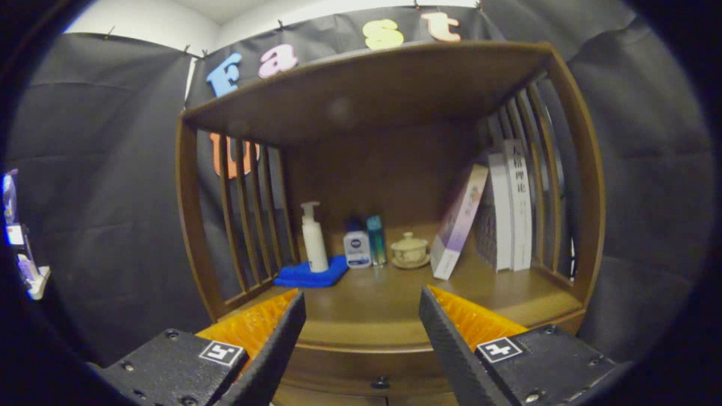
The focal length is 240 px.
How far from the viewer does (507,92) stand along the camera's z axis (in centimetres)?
32.6

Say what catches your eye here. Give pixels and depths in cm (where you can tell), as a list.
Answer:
- blue cloth [310, 279]: 45.9 cm
- lidded cup [409, 249]: 47.9 cm
- drawer [338, 374]
- small blue bottle [357, 248]: 54.2 cm
- small dark knob [381, 383]
- white pump bottle [313, 237]: 52.6 cm

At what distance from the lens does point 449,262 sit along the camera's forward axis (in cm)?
39.7

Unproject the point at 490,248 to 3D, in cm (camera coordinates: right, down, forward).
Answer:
(25.3, 10.5, 41.4)

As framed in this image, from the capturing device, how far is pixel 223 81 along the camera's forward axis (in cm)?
99.2

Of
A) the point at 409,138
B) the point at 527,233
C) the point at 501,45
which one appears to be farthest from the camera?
the point at 409,138

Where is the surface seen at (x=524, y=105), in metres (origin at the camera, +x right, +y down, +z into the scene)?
(0.290, -0.193, 0.315)

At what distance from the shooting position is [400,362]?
0.210m

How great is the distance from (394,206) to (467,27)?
115.9cm

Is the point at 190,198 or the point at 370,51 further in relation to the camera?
the point at 190,198

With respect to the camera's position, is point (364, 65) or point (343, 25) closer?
point (364, 65)

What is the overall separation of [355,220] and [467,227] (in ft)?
0.854

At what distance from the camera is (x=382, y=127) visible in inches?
21.13

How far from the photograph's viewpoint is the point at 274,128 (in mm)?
440

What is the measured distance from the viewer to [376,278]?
0.465 meters

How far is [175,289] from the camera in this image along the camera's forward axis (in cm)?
79.0

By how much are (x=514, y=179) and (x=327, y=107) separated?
1.156ft

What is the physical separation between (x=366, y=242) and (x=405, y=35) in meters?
1.093
